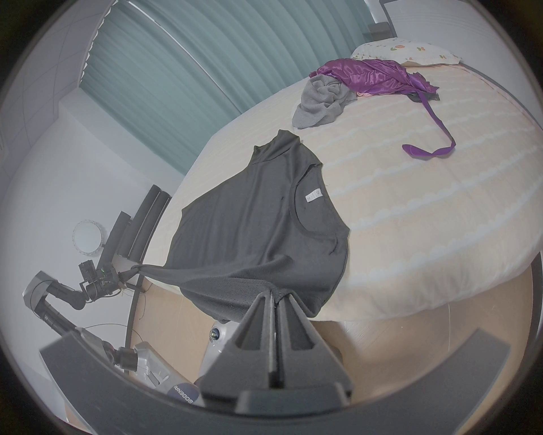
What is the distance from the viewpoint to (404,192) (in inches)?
6.96

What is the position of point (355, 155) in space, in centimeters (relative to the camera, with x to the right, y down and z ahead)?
(17.5, -12.9, 26.4)

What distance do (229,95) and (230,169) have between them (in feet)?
4.522

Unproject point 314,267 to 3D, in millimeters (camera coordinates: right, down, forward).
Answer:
(63, 71, 201)

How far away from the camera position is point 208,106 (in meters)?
1.389

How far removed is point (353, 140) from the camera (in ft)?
0.933

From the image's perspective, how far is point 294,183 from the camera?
310 millimetres

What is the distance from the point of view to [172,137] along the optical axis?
1.764 metres

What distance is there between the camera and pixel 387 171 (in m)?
0.209

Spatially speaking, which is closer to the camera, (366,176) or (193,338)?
(366,176)

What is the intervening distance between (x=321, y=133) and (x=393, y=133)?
0.185 m

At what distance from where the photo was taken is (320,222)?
0.234 metres

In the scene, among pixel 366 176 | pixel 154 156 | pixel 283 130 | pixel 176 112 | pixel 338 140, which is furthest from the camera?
pixel 154 156

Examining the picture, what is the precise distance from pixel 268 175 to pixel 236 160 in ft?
0.881

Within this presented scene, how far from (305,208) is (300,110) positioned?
0.363 meters

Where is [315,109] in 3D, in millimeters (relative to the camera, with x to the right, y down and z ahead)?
(130, -316, 359)

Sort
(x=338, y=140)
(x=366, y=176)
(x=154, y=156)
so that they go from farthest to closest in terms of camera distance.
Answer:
(x=154, y=156) → (x=338, y=140) → (x=366, y=176)

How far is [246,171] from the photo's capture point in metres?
0.459

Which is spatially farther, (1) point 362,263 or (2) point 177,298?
(2) point 177,298

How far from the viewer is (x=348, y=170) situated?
0.258 metres

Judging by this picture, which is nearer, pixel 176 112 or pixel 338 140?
pixel 338 140

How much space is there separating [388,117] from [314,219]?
1.093 feet

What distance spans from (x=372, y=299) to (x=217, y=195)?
50.4cm
